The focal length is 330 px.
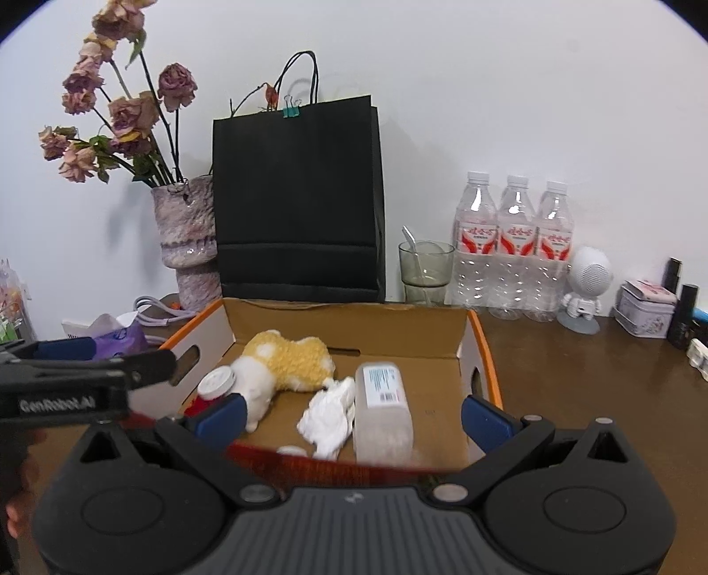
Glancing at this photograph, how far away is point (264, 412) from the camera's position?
0.307m

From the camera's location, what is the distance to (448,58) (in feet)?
1.227

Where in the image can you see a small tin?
[646,309]

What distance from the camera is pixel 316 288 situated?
47.5cm

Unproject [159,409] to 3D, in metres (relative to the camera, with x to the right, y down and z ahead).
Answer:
(-0.208, 0.097, 0.296)

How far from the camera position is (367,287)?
455 mm

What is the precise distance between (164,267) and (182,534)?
77.1 centimetres

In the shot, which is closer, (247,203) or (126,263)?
(247,203)

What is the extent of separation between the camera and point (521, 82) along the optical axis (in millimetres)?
363

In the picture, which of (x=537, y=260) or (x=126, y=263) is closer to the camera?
(x=537, y=260)

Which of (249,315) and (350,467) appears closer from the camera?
(350,467)

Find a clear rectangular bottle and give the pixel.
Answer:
[382,408]

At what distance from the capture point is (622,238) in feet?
1.397

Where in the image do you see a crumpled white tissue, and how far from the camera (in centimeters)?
[329, 416], 26.7 centimeters

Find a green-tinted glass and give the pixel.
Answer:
(427, 270)

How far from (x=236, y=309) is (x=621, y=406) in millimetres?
514

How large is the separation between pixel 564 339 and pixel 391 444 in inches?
14.41

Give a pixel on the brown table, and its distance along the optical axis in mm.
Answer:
(575,376), 351 mm

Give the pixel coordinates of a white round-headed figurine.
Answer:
[583, 283]

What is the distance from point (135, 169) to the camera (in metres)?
0.425

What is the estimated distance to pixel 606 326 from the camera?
0.457 m

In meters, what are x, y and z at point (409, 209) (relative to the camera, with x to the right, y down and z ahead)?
(0.087, -0.176, 0.508)

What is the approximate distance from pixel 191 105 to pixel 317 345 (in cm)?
54.3
